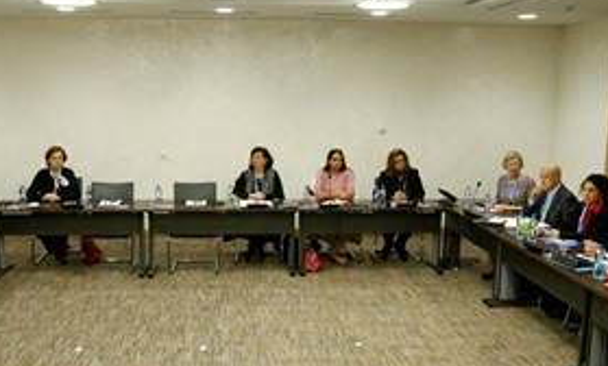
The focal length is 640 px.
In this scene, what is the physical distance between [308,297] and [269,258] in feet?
5.10

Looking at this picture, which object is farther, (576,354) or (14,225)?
(14,225)

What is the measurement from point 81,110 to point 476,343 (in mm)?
6345

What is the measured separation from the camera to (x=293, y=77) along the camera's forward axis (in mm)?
9498

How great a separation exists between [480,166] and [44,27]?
687 cm

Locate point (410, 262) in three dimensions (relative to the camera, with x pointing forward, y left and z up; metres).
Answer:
(7.92, -1.24, -0.95)

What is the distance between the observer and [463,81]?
32.7 feet

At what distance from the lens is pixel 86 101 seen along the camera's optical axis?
9.01 m

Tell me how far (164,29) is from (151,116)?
1289mm

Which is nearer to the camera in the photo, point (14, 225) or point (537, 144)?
point (14, 225)

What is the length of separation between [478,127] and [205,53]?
4.28 metres

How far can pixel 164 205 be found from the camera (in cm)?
711

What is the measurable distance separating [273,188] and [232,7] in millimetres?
2332

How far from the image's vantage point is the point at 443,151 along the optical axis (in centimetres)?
1006

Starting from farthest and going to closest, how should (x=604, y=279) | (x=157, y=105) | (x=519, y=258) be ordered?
(x=157, y=105) > (x=519, y=258) > (x=604, y=279)

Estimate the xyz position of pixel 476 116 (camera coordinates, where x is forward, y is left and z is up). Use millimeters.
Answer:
(10066, -2542, 1017)

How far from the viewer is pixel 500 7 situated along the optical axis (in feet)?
26.0

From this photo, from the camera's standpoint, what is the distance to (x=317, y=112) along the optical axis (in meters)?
9.63

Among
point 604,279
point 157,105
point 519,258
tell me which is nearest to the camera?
point 604,279

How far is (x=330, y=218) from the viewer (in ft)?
23.7

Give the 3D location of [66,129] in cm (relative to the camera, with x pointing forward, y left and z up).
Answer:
(901, 353, 79)

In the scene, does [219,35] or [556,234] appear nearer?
[556,234]

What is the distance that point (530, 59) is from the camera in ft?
33.1
